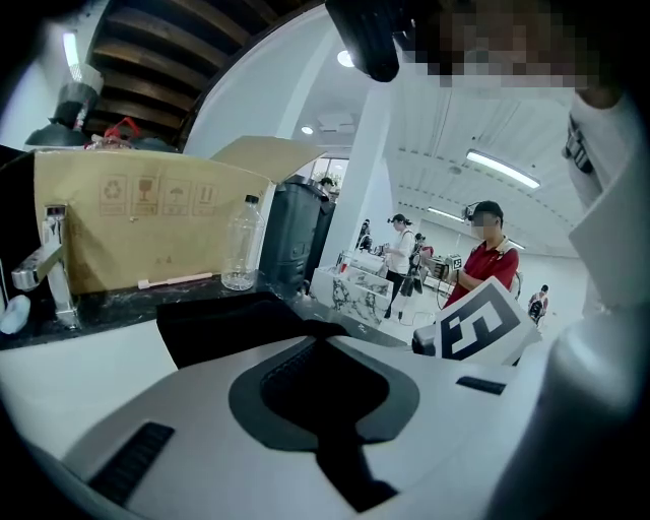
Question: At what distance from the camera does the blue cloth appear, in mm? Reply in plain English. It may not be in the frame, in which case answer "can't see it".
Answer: can't see it

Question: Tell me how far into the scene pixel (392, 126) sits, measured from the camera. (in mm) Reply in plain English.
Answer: Looking through the camera, pixel (392, 126) is about 1815 mm away.

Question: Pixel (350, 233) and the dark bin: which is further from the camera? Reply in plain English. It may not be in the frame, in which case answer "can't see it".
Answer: Seen from the camera, of pixel (350, 233) and the dark bin the further one is pixel (350, 233).

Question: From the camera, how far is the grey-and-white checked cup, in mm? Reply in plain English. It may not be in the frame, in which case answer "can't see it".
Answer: can't see it

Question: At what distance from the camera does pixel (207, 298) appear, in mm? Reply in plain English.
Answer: Pixel (207, 298) sits 274 mm from the camera.

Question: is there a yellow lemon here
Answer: No

